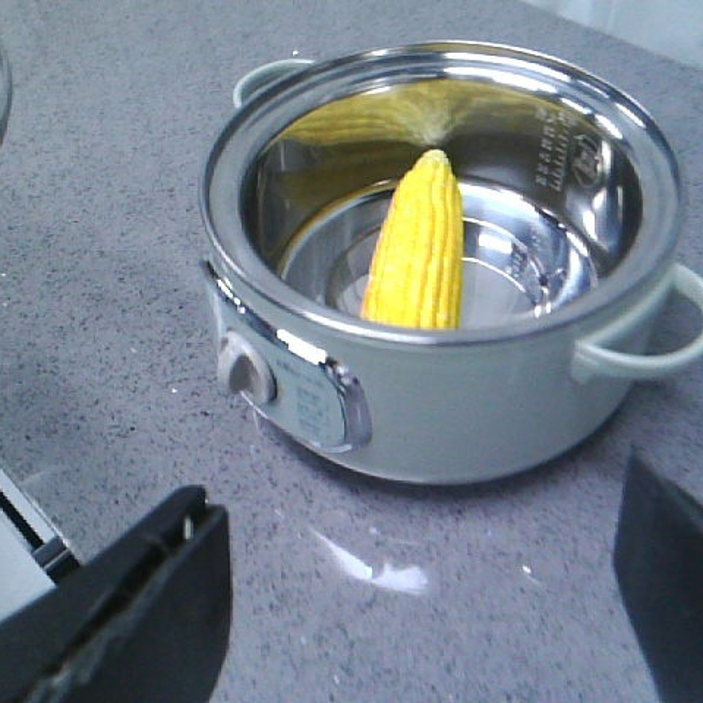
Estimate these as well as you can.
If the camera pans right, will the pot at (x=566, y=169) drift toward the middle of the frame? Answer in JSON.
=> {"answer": "yes"}
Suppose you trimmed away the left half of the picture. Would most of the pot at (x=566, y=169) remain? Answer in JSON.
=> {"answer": "yes"}
